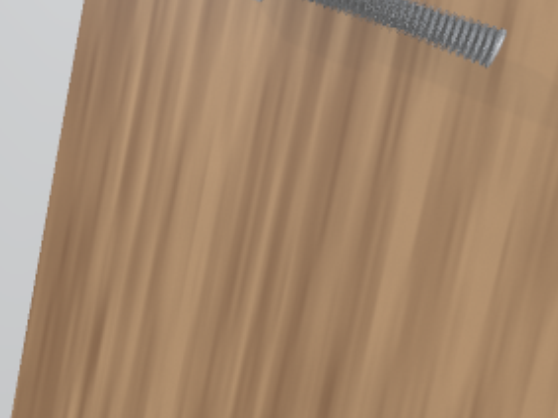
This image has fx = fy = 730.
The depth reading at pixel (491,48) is 18.6 cm.
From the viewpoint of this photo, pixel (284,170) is 20.0 cm away.
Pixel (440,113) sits 19.8 cm from the camera.
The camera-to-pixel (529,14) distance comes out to 19.7 cm.
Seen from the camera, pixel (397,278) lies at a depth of 19.9 cm.
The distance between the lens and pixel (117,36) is 20.2 cm.
